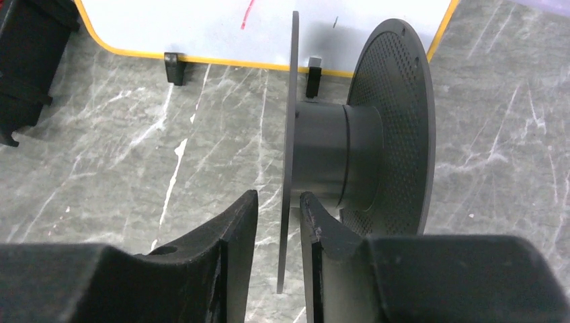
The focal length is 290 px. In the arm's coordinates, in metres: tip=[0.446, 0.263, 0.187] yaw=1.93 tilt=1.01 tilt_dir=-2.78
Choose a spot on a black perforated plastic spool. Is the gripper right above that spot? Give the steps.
Black perforated plastic spool: at (390, 87)
Spot straight below the gripper: (280, 197)
Gap right in the picture ≈ 0.072 m
Gap up in the picture ≈ 0.071 m
Picture right, in the arm's axes = (cos(yaw), sin(yaw)) = (cos(1.93), sin(1.93)) = (-0.352, 0.936)
Picture up, in the arm's axes = (-sin(yaw), cos(yaw)) = (-0.936, -0.352)
Move = gap right × picture right + gap up × picture up = 0.072 × (-0.352, 0.936) + 0.071 × (-0.936, -0.352) = (-0.092, 0.042) m
New position = tip + move = (0.446, 0.263) + (-0.092, 0.042) = (0.354, 0.305) m
Length of the move = √((-0.092)² + 0.042²) = 0.101 m
Lined up (within 0.02 m)? 0.101 ≥ 0.02, so no
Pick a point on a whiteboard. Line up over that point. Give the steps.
Whiteboard: at (224, 31)
Spot straight below the gripper: (280, 197)
Gap right in the picture ≈ -0.059 m
Gap up in the picture ≈ 0.163 m
Picture right, in the arm's axes = (cos(yaw), sin(yaw)) = (cos(1.93), sin(1.93)) = (-0.352, 0.936)
Picture up, in the arm's axes = (-sin(yaw), cos(yaw)) = (-0.936, -0.352)
Move = gap right × picture right + gap up × picture up = -0.059 × (-0.352, 0.936) + 0.163 × (-0.936, -0.352) = (-0.132, -0.113) m
New position = tip + move = (0.446, 0.263) + (-0.132, -0.113) = (0.314, 0.150) m
Length of the move = √((-0.132)² + (-0.113)²) = 0.174 m
Lined up already (within 0.02 m)? 0.174 ≥ 0.02, so no
